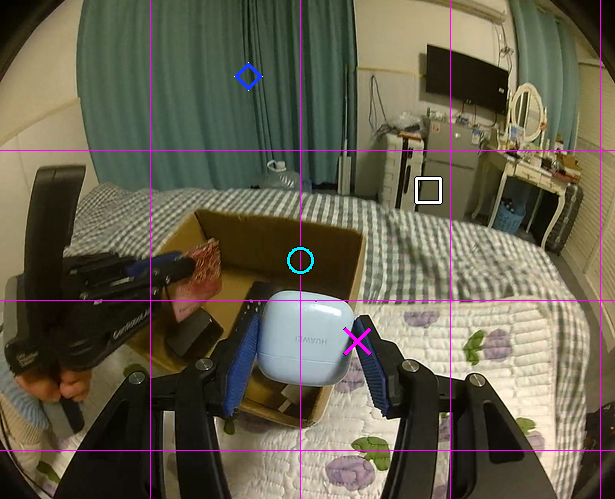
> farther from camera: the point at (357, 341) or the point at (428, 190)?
the point at (428, 190)
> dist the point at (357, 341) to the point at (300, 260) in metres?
0.185 meters
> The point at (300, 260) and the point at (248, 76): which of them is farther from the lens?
the point at (248, 76)
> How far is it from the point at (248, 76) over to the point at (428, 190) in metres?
1.738 meters
